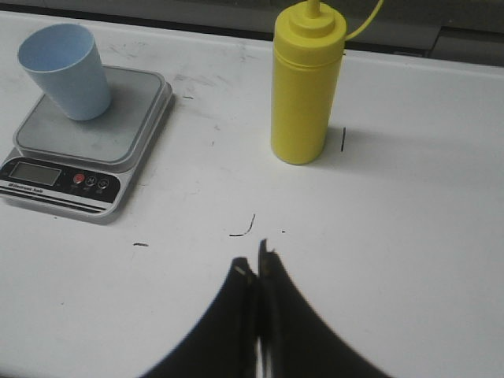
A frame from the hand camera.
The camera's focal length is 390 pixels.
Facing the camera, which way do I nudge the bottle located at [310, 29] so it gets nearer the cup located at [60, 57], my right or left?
right
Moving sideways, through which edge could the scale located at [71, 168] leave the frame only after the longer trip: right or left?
right
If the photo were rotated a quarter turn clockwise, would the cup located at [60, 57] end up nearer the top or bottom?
top
